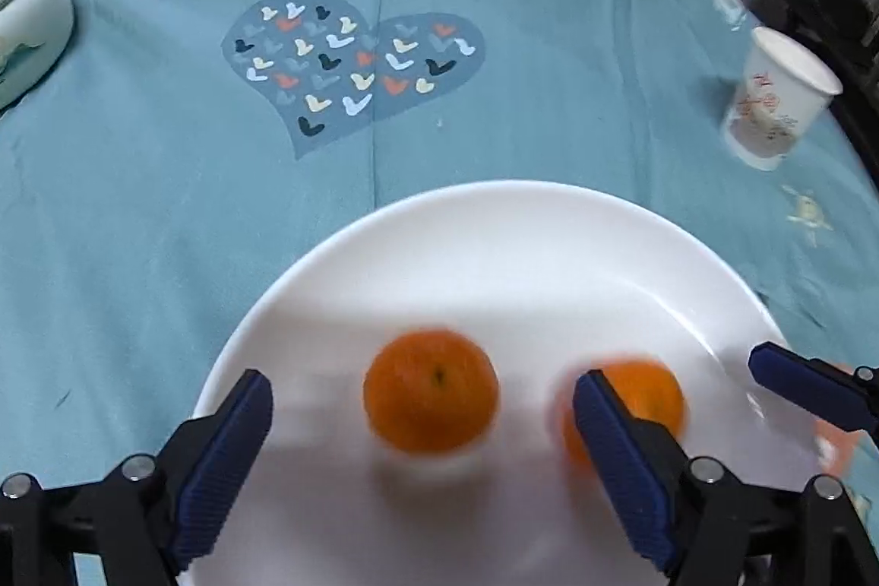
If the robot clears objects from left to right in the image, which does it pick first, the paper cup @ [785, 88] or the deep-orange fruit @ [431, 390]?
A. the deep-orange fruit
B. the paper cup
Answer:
A. the deep-orange fruit
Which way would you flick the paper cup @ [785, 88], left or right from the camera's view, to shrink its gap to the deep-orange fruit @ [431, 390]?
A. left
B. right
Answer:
A. left
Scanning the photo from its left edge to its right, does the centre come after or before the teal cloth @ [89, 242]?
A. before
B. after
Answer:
B. after
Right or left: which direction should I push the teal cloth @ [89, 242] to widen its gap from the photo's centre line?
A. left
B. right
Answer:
A. left
